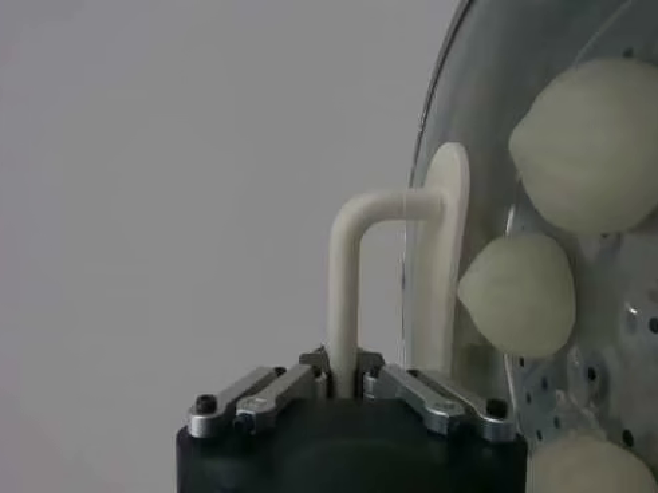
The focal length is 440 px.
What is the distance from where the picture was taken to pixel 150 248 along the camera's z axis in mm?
531

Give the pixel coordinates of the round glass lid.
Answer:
(430, 122)

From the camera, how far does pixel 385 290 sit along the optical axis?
0.545 meters

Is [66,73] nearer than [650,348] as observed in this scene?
No

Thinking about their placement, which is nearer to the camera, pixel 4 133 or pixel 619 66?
pixel 619 66

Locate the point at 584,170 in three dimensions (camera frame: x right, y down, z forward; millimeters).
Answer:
(108, -32, 186)

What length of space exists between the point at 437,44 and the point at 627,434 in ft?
1.420

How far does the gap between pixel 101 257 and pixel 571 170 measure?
0.513 metres

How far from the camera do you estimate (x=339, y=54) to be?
497 mm

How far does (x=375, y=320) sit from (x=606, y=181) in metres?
0.390

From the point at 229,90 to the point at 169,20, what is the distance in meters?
0.099

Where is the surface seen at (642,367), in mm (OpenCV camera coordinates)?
(140, 54, 197)

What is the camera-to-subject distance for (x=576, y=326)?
242mm

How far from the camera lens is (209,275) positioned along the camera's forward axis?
0.539m

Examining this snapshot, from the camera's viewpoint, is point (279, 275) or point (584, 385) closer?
point (584, 385)

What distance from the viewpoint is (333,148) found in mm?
517

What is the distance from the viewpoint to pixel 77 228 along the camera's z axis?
0.524m

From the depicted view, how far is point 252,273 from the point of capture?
1.772ft
